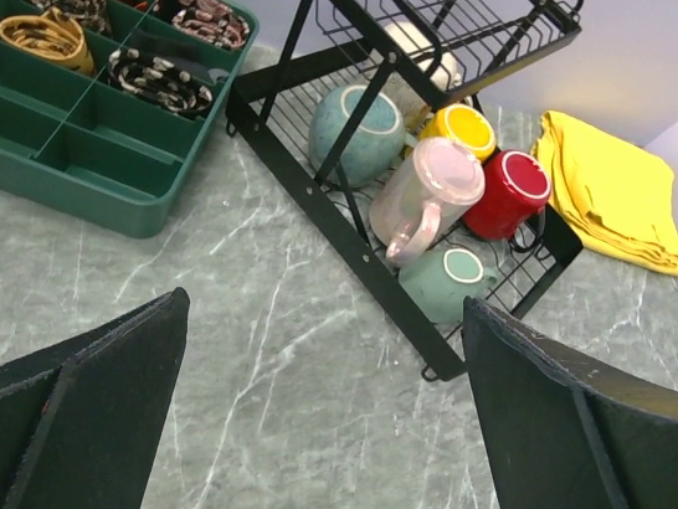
Q1. The point at x=363, y=489 or the dish rack @ x=337, y=241, farther from camera?
A1. the dish rack @ x=337, y=241

Q2. Which lies at a shorter distance from the camera: the point at x=414, y=350 or the point at x=1, y=189?
A2. the point at x=1, y=189

Q3. As seen in the photo, which lies farther from the camera: the point at x=81, y=360 or the point at x=627, y=173?
A3. the point at x=627, y=173

